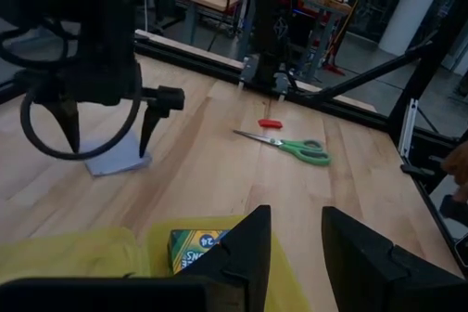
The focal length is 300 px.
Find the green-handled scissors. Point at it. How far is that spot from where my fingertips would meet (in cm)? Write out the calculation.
Where the fingertips would meet: at (300, 222), depth ≈ 11.0 cm
Green-handled scissors: at (309, 151), depth ≈ 56.8 cm
Ahead = object depth - fingertip depth = 56.8 - 11.0 = 45.8 cm
Right of the fingertips ≈ 5.9 cm
Down from the fingertips ≈ -5.4 cm
Total distance = √(ahead² + right² + down²) = √(45.8² + 5.9² + (-5.4)²) = 46.5 cm
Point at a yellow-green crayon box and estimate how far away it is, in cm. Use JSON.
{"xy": [191, 242], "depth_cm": 29.7}
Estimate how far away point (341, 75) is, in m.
3.757
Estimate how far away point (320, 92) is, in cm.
79.3
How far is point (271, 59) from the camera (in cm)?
72.2
